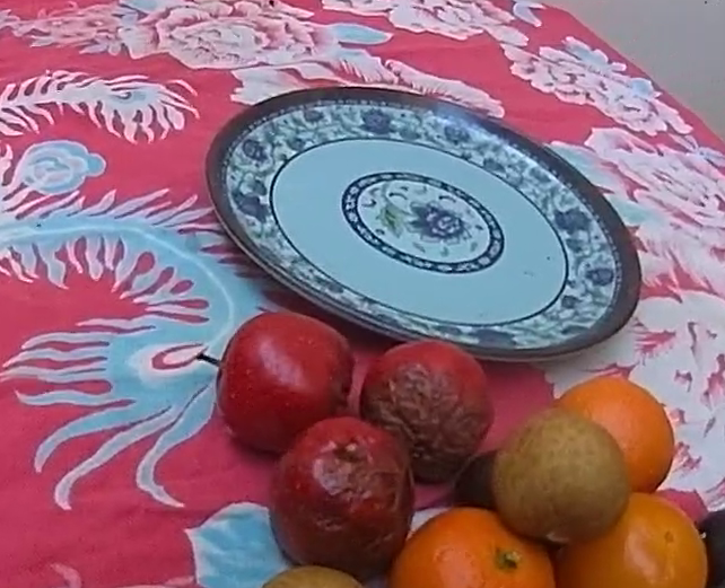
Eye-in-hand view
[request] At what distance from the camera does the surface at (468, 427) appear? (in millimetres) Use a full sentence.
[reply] The distance between the lens and the surface at (468, 427) is 147 mm.
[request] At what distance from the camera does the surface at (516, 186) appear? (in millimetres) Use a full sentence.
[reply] The distance between the lens and the surface at (516, 186) is 269 mm.
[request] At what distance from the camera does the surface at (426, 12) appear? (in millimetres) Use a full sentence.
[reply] The distance between the lens and the surface at (426, 12) is 441 mm.
